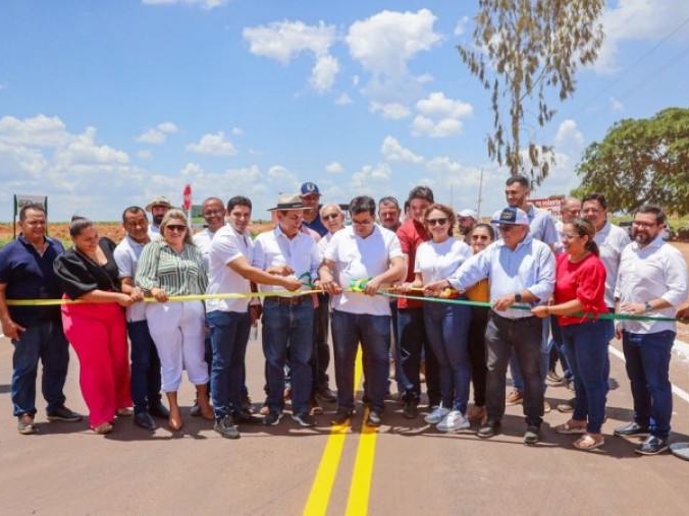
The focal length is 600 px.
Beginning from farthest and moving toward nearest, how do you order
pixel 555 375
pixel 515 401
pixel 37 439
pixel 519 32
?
pixel 519 32
pixel 555 375
pixel 515 401
pixel 37 439

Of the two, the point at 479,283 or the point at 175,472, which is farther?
the point at 479,283

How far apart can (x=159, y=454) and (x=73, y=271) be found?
1889 millimetres

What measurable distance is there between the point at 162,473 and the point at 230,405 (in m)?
1.21

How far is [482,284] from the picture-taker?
5766mm

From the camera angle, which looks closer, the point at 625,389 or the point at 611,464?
the point at 611,464

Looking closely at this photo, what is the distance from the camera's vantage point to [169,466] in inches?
189

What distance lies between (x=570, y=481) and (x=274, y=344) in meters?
2.87

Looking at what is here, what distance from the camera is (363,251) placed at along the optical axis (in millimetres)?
5842

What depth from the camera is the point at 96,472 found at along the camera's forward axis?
185 inches

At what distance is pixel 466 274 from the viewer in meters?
5.61

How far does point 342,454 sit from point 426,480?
848 mm

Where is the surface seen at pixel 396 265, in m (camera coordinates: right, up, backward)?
(0.51, -0.07, -5.80)

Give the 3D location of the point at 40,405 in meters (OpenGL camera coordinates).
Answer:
(-3.37, -1.64, -6.67)

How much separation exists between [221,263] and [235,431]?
1.60 metres

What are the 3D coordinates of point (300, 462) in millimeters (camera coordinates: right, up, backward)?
(-360, -1665, -4860)

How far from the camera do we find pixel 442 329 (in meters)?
5.84

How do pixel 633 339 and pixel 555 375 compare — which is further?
pixel 555 375

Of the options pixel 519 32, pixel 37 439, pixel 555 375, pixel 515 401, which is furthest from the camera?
pixel 519 32

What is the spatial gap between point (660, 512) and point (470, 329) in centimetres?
244

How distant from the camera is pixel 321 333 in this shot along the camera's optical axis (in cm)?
712

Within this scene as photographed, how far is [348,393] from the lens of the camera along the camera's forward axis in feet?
19.6

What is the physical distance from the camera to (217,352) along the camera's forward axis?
5.74 m
